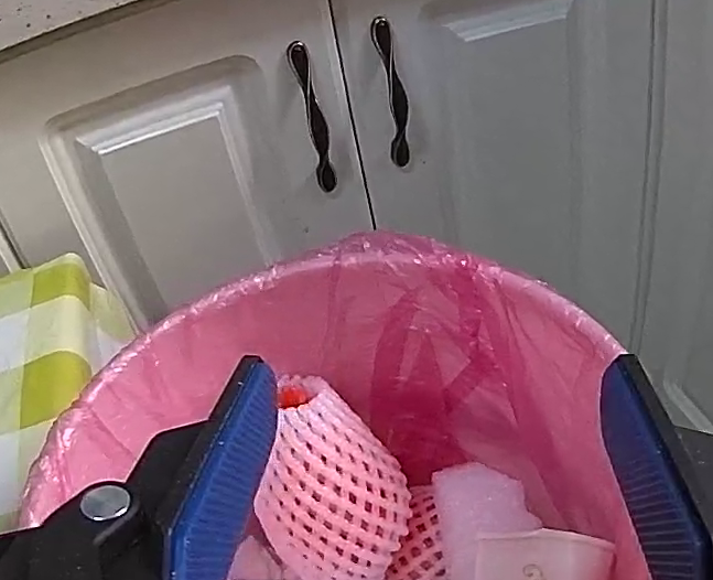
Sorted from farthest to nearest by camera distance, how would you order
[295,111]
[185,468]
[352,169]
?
1. [352,169]
2. [295,111]
3. [185,468]

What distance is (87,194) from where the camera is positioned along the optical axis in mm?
493

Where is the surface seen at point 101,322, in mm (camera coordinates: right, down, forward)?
(-185, 27, 469)

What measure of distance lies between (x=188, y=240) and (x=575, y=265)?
1.347ft

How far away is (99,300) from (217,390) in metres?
0.21

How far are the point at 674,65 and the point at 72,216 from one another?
0.54m

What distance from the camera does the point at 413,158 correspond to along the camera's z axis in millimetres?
562

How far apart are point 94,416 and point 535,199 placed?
0.48 meters

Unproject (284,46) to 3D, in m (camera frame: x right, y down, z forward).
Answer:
(-0.055, -0.174, 0.470)

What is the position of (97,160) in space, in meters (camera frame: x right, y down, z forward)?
(-0.196, -0.092, 0.479)

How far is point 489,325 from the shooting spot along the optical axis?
0.29 meters

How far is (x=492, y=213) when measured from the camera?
0.63 meters

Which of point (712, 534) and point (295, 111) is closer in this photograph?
point (712, 534)

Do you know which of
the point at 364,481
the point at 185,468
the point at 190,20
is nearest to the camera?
the point at 185,468

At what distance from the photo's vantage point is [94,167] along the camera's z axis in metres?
0.48

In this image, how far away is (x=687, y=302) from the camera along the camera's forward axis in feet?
2.27

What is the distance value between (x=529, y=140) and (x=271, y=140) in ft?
0.77

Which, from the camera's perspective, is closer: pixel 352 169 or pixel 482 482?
pixel 482 482

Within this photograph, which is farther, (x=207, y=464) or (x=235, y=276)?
(x=235, y=276)

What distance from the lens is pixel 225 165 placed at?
51.4 centimetres

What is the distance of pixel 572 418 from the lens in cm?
27.5

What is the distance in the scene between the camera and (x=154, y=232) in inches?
20.84

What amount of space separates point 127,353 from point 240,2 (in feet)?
0.89
